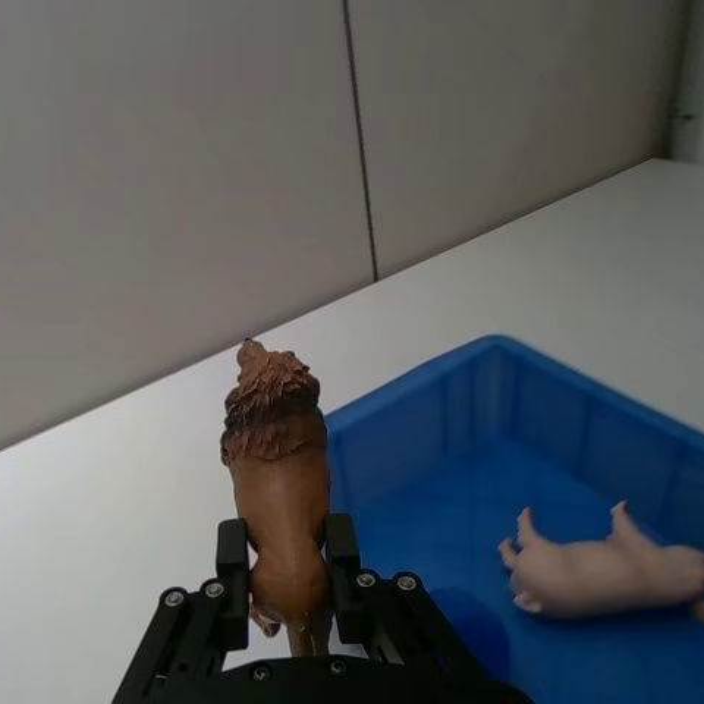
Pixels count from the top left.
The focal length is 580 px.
**In this image, is the brown doll near (x=279, y=486) narrower than 0.71 inches?**
No.

**What size is the brown doll near (x=279, y=486) along its longest edge (inches)? Leave out the unit.**
3.2

